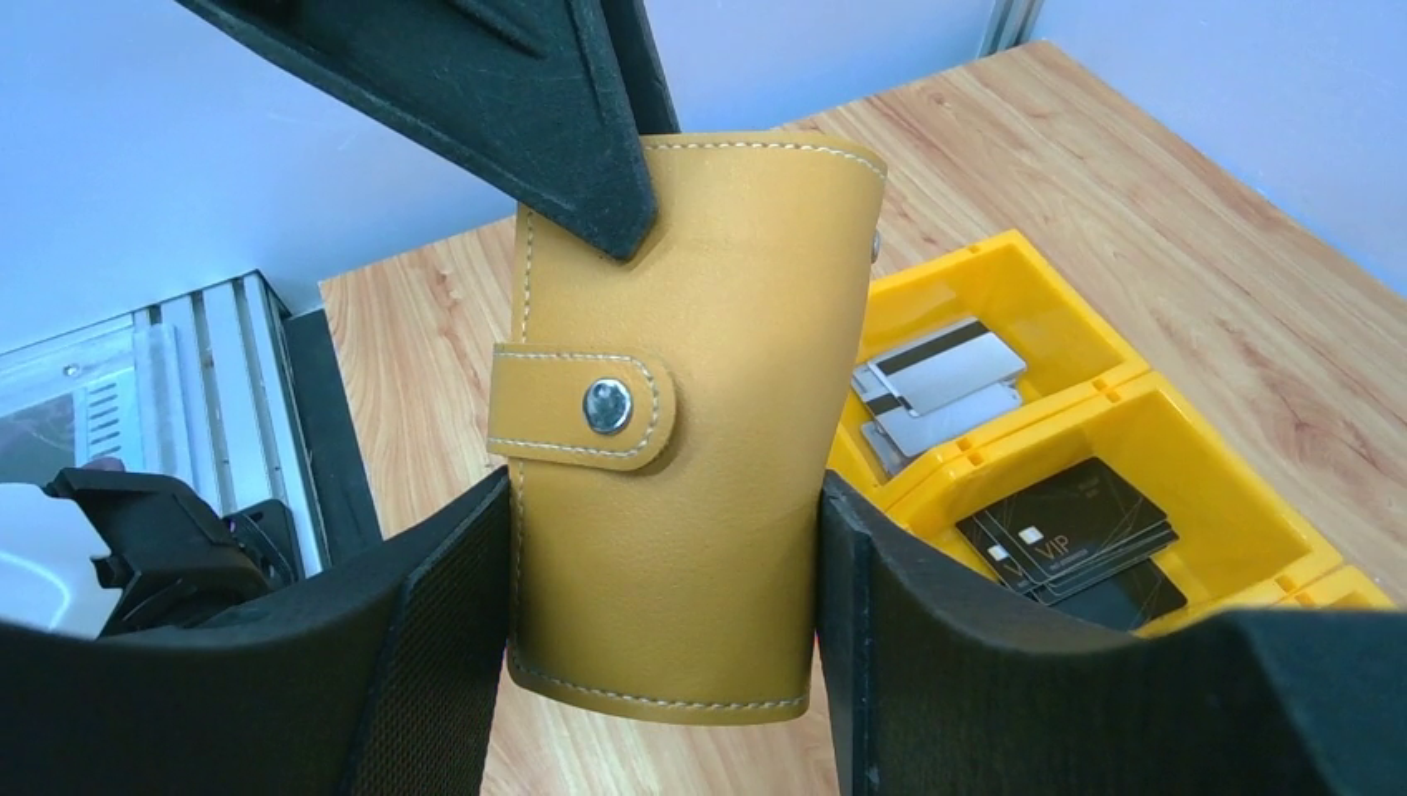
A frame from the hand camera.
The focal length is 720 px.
Is the tan leather at (666, 531)'s pixel column index in the image higher than the black card at (1082, 513)'s? no
Put a dot at the midpoint of the tan leather at (666, 531) and the black card at (1082, 513): is the black card at (1082, 513) to the dot's right or left? right
